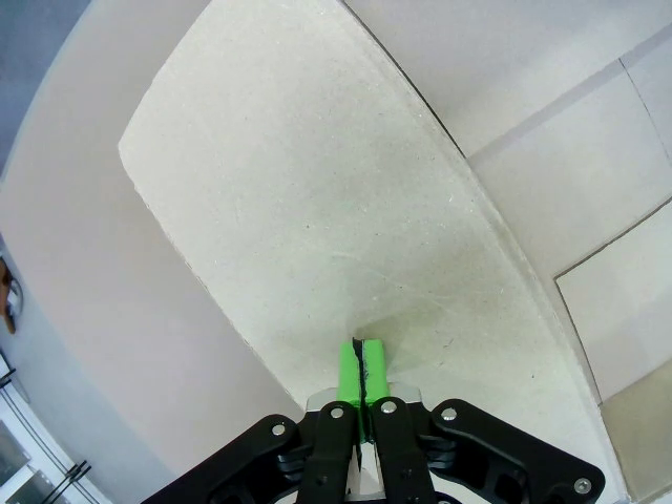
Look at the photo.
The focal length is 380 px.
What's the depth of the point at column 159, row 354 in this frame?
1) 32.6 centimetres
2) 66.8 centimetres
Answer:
1
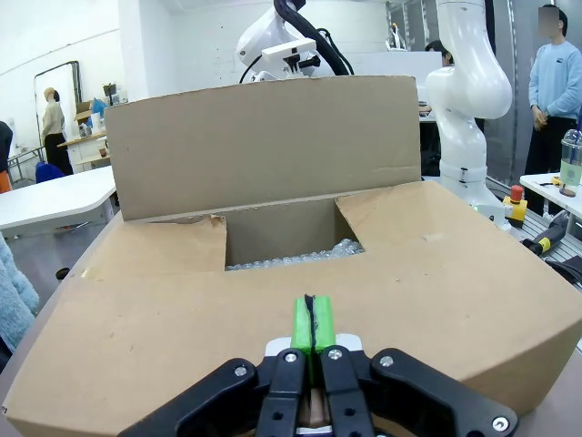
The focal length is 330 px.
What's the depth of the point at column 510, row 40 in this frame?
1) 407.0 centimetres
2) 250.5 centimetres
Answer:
2
